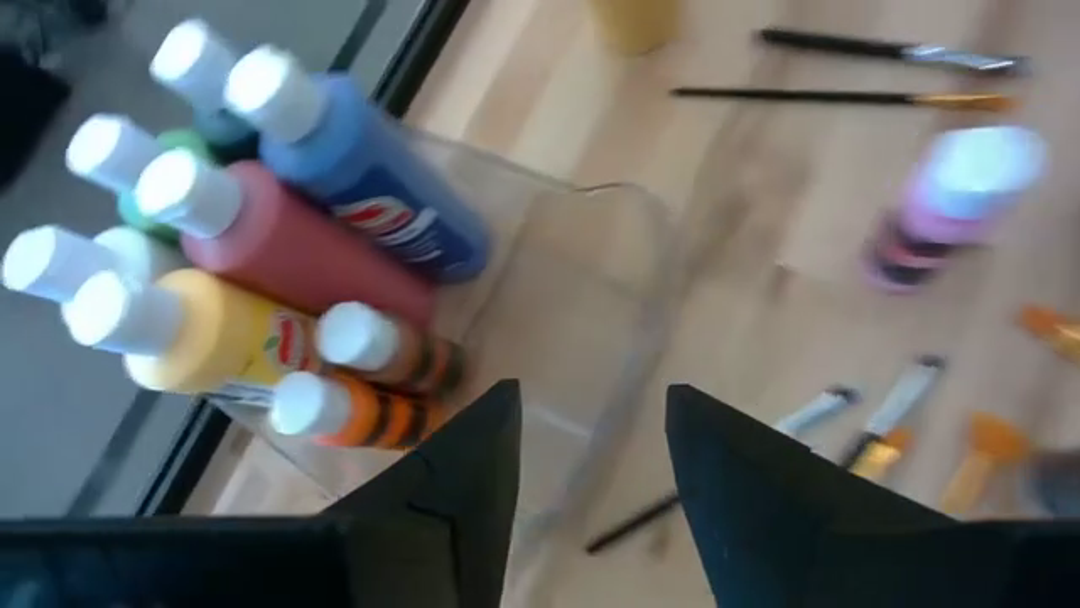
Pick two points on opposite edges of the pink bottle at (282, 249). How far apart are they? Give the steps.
Physical size: about 4.2 cm
Edge pixels: (254, 290), (313, 207)
Apparent size = sqrt((313 - 254)^2 + (290 - 207)^2) = 102 px
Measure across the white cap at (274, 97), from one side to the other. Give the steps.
Physical size: about 2.9 cm
Edge pixels: (253, 126), (299, 64)
Apparent size = sqrt((299 - 253)^2 + (126 - 64)^2) = 77 px
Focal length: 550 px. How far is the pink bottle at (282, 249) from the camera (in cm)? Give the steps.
Depth = focal length * physical size / apparent size = 550 * 4.2 / 102 = 22.6 cm
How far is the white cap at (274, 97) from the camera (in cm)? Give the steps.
Depth = focal length * physical size / apparent size = 550 * 2.9 / 77 = 20.7 cm
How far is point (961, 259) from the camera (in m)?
0.264
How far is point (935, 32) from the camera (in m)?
0.298
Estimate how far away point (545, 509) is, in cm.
29.0
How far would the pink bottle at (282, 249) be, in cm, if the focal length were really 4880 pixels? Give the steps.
Depth = focal length * physical size / apparent size = 4880 * 4.2 / 102 = 200.9 cm
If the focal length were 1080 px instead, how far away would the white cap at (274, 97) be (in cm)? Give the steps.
Depth = focal length * physical size / apparent size = 1080 * 2.9 / 77 = 40.7 cm
